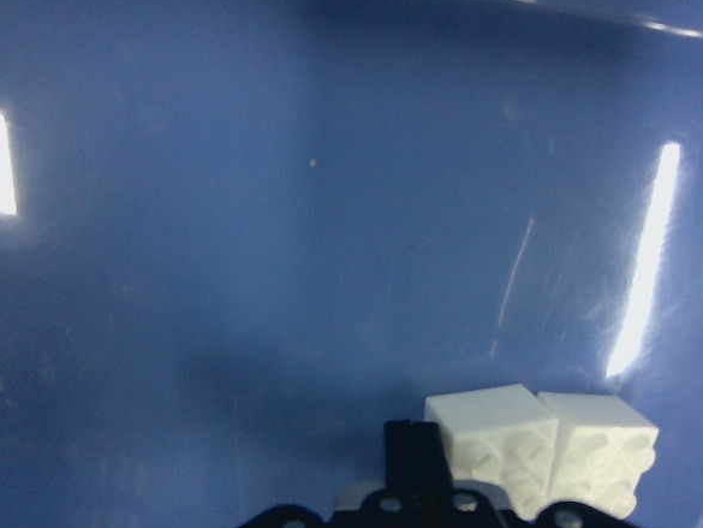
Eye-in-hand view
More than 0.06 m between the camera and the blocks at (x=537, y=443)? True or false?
True.

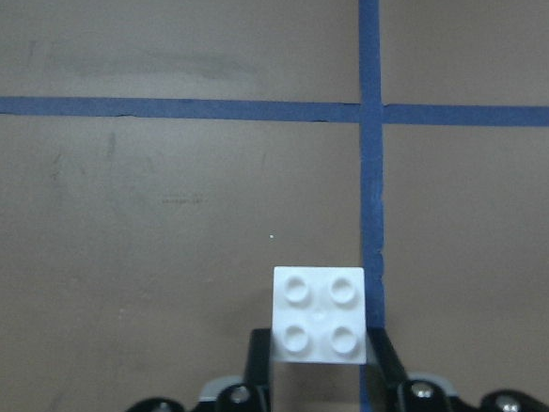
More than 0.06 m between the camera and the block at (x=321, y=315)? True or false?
True.

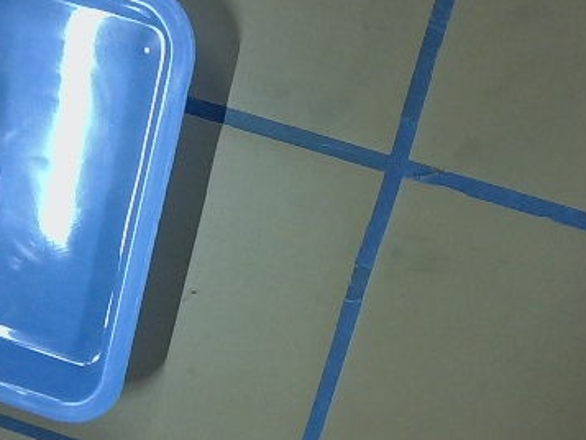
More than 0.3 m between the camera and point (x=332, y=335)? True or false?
True.

